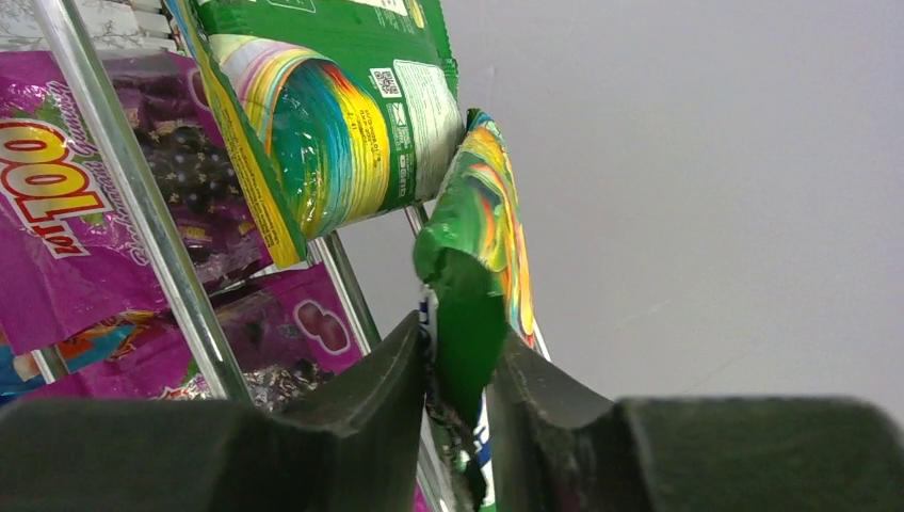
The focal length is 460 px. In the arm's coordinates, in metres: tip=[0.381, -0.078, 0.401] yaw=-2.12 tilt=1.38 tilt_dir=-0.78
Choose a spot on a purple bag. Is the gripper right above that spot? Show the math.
Purple bag: at (77, 274)
Going straight down, the gripper lands at: (352, 341)
Offset right in the image ~ -0.073 m
Offset up in the image ~ 0.033 m
Image right, in the arm's axes = (cos(yaw), sin(yaw)) = (cos(-2.12), sin(-2.12)) = (-0.522, -0.853)
Image up, in the arm's axes = (-sin(yaw), cos(yaw)) = (0.853, -0.522)
Move = offset right * image right + offset up * image up = -0.073 * (-0.522, -0.853) + 0.033 * (0.853, -0.522) = (0.066, 0.045) m
Target = tip + move = (0.381, -0.078) + (0.066, 0.045) = (0.447, -0.033) m
Length of the move = sqrt(0.066**2 + 0.045**2) = 0.080 m
Lined up (within 0.02 m)? 0.080 >= 0.02, so no
